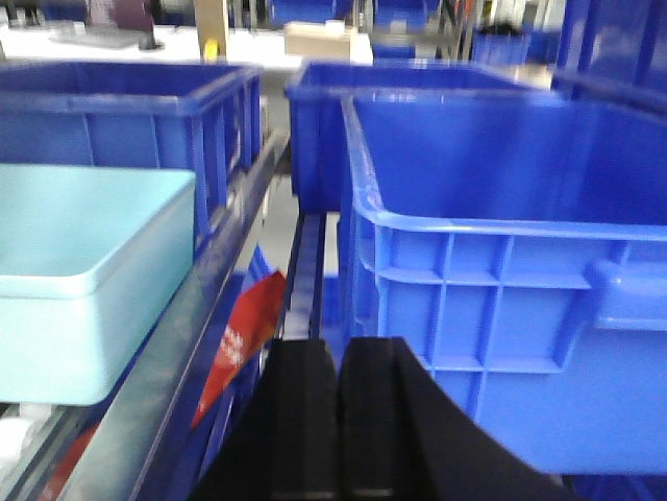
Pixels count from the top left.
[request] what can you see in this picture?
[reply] several plastic bins, a metal rail, something red and a dark gripper
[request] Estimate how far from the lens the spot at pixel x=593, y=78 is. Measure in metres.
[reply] Roughly 0.613 m.
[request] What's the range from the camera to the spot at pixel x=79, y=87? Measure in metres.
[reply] Maybe 0.843 m.
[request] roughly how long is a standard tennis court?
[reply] a tennis court is about 23.8 metres long.
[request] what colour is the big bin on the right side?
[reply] it's a bright blue.
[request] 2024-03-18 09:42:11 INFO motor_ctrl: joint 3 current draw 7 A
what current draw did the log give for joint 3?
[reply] 7 A
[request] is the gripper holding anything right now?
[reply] no, it doesn't look like it's holding anything.
